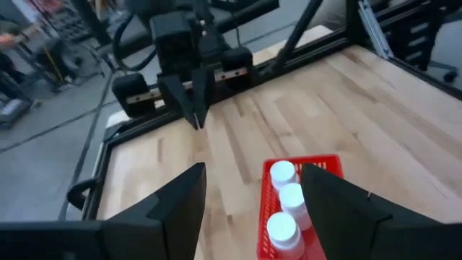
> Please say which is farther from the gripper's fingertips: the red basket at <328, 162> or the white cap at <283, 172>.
red basket
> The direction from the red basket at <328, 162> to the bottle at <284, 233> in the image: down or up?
down
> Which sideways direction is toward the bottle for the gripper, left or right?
right
